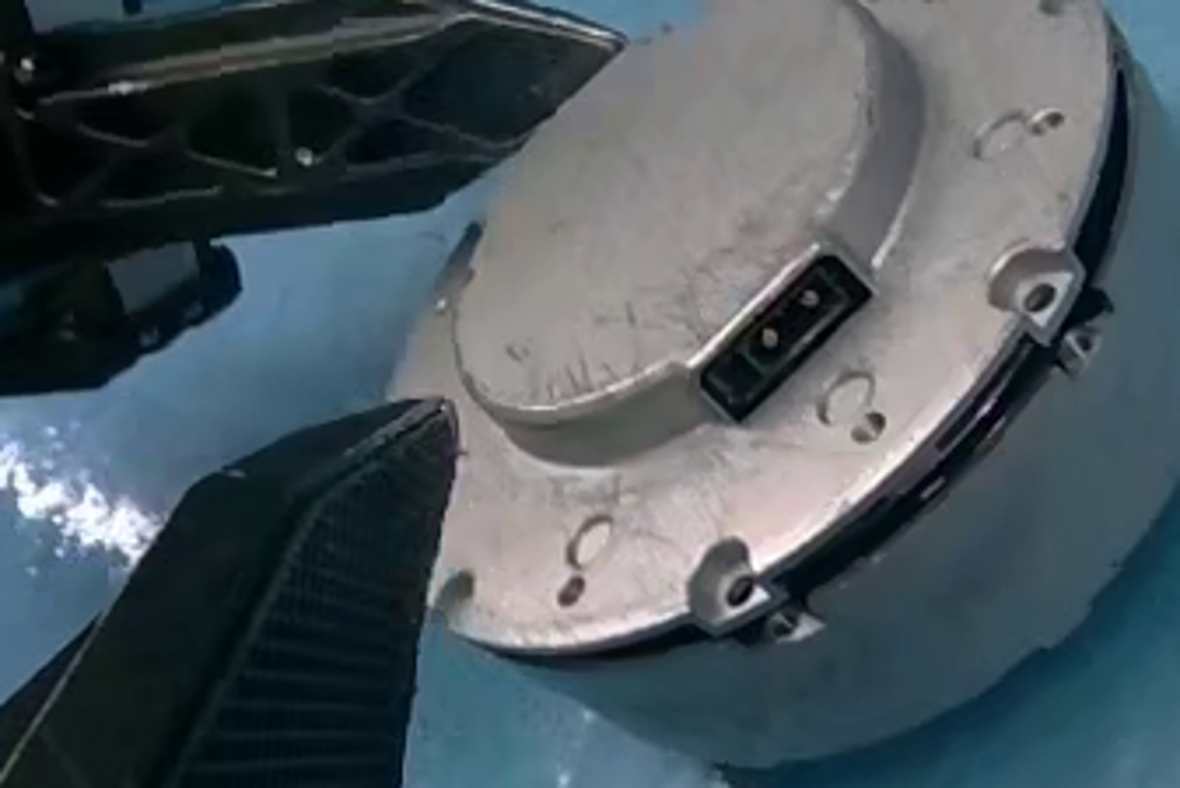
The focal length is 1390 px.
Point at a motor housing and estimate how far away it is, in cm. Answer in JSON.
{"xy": [1062, 467], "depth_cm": 12.3}
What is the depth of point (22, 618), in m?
0.27
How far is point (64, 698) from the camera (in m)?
0.06
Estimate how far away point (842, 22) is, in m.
0.14
